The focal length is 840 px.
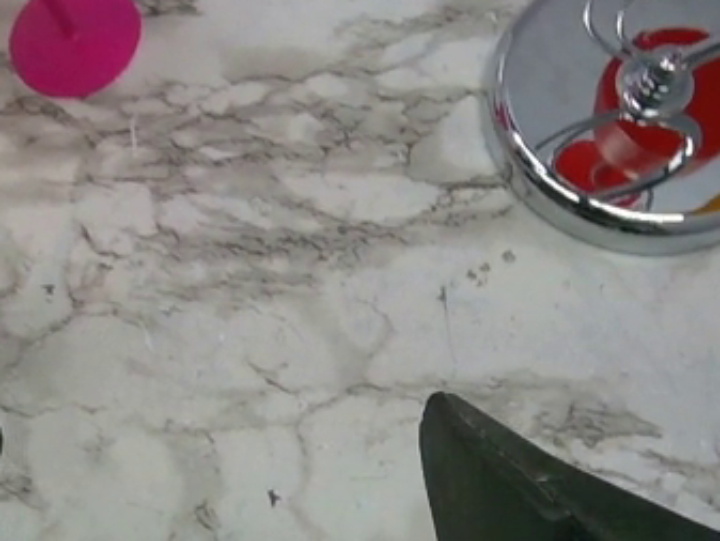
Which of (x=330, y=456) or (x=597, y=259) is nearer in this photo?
(x=330, y=456)

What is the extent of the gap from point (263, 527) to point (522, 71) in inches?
9.73

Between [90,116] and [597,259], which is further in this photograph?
[90,116]

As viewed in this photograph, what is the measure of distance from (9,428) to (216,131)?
0.599 ft

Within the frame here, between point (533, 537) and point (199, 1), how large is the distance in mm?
413

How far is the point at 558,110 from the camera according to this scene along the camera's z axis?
16.12 inches

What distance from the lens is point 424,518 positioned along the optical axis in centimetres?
37.4

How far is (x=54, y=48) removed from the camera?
44.3cm

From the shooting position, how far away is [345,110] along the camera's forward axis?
17.03 inches

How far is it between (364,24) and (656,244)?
18.2 cm

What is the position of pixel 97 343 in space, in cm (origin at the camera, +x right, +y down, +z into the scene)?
(-12.9, 3.6, 39.9)

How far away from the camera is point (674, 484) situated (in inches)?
14.87

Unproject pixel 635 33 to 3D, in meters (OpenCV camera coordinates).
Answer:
(0.127, -0.110, 0.417)

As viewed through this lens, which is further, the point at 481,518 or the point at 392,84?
the point at 392,84

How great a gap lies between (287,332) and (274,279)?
0.027 m

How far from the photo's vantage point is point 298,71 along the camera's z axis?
440 millimetres

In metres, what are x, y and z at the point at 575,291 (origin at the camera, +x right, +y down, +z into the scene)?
(0.098, 0.010, 0.403)

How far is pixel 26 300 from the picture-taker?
1.332 feet

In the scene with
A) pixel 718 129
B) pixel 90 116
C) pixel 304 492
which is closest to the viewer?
pixel 304 492

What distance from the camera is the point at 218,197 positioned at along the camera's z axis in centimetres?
42.0

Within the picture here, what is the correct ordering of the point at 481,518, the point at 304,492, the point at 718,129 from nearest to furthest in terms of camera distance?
the point at 481,518 < the point at 304,492 < the point at 718,129

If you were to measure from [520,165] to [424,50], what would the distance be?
0.272ft

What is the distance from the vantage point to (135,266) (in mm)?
410
